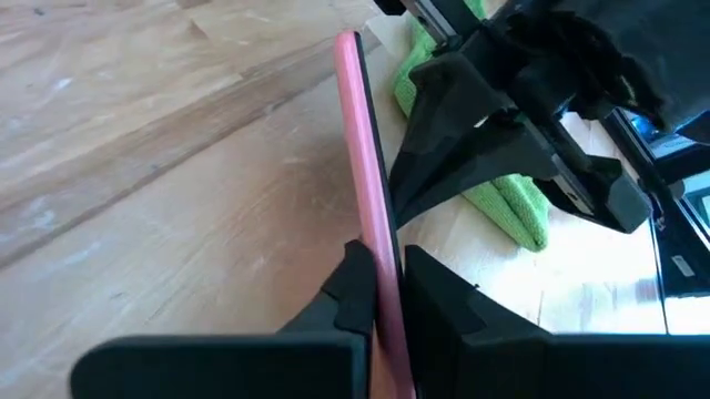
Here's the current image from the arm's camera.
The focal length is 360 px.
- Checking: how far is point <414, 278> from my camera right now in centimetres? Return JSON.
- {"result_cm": 8.5}
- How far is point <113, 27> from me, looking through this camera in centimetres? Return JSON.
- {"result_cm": 13.5}
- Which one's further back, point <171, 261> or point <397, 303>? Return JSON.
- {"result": "point <171, 261>"}
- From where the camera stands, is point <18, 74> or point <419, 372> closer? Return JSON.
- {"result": "point <419, 372>"}
